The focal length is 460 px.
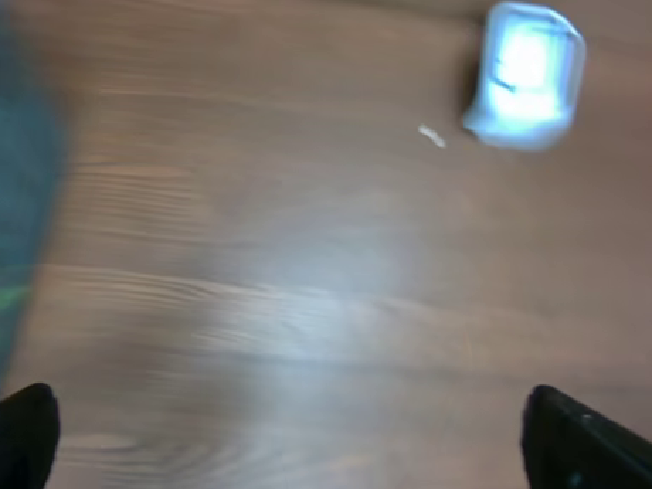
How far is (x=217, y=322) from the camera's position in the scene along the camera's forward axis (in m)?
0.476

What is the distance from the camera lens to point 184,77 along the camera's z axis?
528 millimetres

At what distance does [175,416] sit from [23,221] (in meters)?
0.252

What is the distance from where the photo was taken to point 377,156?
55.5 cm

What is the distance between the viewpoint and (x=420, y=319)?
52.3cm

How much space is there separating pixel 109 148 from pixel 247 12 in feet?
0.791

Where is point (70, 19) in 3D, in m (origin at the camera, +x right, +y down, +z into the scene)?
(-0.301, -0.266, 0.515)

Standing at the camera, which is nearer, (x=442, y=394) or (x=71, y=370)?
(x=71, y=370)

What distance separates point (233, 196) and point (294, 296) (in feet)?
0.429

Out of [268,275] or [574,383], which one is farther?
[574,383]

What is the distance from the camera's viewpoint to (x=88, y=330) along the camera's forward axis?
0.447 m

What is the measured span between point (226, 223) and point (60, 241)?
0.574 feet

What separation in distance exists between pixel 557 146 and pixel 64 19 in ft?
2.044

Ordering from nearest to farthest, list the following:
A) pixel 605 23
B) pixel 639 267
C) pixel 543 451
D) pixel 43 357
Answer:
pixel 543 451 < pixel 43 357 < pixel 639 267 < pixel 605 23

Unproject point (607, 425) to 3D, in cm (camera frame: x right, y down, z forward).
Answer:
(4.6, 3.0, 8.0)

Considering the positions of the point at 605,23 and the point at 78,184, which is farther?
the point at 605,23

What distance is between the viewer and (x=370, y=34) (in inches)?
23.28

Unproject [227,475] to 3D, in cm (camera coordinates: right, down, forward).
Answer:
(-9.8, 23.0, 44.7)

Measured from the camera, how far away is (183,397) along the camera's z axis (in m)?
0.453

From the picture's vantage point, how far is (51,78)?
0.495 m

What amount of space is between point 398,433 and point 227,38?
19.38 inches

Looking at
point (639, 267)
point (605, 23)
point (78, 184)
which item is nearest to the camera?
point (78, 184)

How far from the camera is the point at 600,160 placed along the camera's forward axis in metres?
0.618
